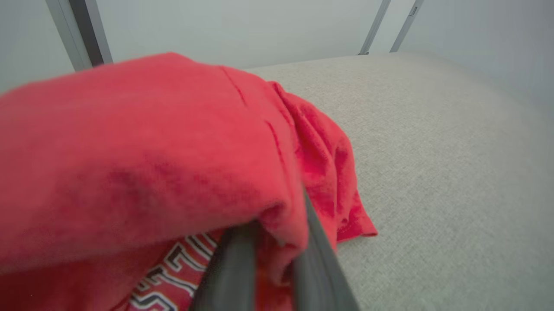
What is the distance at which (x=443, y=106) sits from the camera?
351 millimetres

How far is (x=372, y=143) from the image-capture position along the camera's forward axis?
0.239 m

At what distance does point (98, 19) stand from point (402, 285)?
0.602m

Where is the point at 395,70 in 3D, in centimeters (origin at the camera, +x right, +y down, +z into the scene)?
(25.8, -18.2, 44.8)

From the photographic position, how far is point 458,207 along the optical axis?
0.194 meters

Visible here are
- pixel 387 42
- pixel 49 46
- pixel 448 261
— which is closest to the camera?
pixel 448 261

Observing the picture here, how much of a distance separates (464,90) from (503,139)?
17.9cm

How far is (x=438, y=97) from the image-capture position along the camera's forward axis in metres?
0.379

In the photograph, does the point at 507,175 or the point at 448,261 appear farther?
the point at 507,175

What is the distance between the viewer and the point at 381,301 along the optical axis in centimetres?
12.8

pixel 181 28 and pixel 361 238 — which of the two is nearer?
pixel 361 238

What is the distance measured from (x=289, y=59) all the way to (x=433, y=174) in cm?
66.2

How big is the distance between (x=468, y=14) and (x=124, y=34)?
3.390 feet

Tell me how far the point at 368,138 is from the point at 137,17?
1.663 feet

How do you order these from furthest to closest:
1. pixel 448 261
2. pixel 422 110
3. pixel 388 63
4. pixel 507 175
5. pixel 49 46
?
pixel 388 63, pixel 49 46, pixel 422 110, pixel 507 175, pixel 448 261

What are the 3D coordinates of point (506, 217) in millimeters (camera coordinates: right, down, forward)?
(230, 63, 197)

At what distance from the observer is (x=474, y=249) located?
16.5 cm

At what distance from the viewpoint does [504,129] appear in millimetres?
343

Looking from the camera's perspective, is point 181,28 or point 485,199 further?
point 181,28

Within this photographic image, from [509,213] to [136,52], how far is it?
26.64 inches

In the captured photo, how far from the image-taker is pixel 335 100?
11.67 inches

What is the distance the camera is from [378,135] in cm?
25.3

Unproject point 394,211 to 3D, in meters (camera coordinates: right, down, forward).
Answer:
(0.101, 0.049, 0.178)
